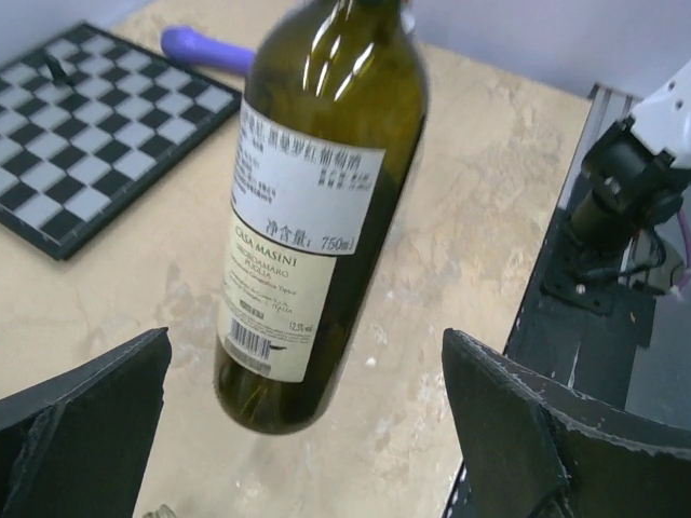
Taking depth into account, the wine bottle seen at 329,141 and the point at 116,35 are 67 centimetres apart.
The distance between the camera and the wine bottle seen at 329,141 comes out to 16 centimetres.
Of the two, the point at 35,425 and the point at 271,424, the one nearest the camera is the point at 35,425.
